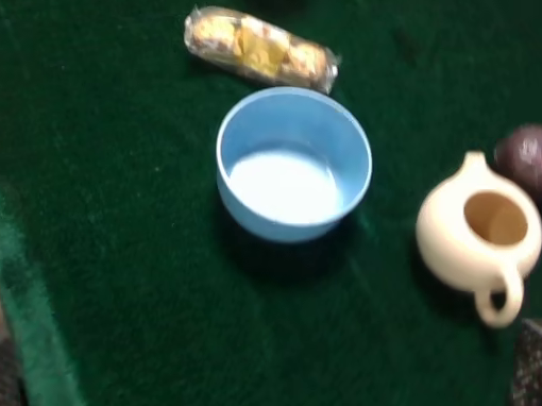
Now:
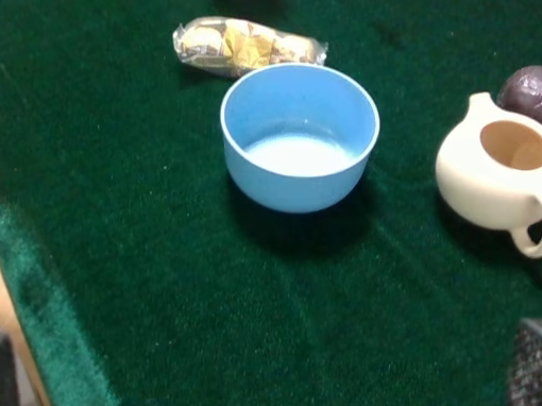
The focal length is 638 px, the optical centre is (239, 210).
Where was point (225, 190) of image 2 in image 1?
[212, 203]
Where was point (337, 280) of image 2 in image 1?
[303, 313]
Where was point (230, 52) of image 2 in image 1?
[240, 52]
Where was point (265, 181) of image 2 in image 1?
[251, 213]
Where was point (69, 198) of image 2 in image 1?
[60, 187]
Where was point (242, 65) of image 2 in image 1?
[251, 66]
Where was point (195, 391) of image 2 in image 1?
out of view
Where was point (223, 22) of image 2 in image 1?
[239, 20]
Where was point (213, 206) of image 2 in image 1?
[198, 218]
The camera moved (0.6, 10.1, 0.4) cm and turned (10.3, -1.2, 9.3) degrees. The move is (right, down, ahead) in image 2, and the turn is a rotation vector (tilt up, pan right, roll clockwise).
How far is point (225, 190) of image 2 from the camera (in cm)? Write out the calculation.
In image 1: (212, 203)
Lens distortion: small
Without the rotation = (212, 203) rotated by (-10.3, 1.2, -9.3) degrees = (234, 322)
Shift in y = 322 − 190 = 132 px
Pixels from centre = 322 − 210 = 112 px
Depth = (focal length × move down − pixels from centre × move ahead) ÷ shift = (638 × 10.1 − 112 × 0.4) ÷ 132 = (6443.8 − 44.8) ÷ 132 = 6399 ÷ 132 = 48.5 cm
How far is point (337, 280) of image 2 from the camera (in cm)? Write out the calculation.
In image 1: (303, 313)
Lens distortion: small
Without the rotation = (303, 313) rotated by (-10.3, 1.2, -9.3) degrees = (346, 422)
Shift in y = 422 − 280 = 142 px
Pixels from centre = 422 − 210 = 212 px
Depth = (focal length × move down − pixels from centre × move ahead) ÷ shift = (638 × 10.1 − 212 × 0.4) ÷ 142 = (6443.8 − 84.8) ÷ 142 = 6359 ÷ 142 = 44.8 cm
